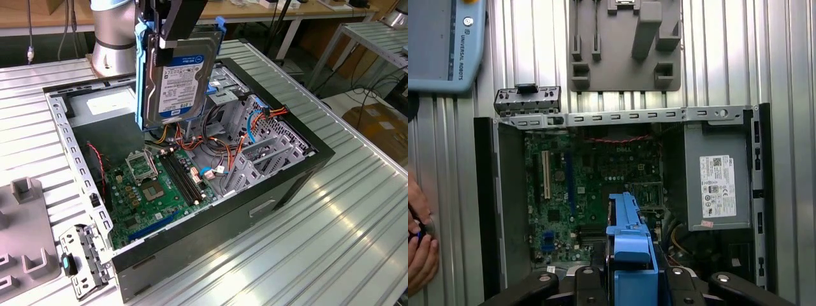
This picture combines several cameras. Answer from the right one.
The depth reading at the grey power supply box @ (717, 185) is 31.8 centimeters.
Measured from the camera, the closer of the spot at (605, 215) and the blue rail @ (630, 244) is the blue rail @ (630, 244).
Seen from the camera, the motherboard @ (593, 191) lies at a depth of 46.0 centimeters.
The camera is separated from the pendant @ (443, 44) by 44.5 centimeters.
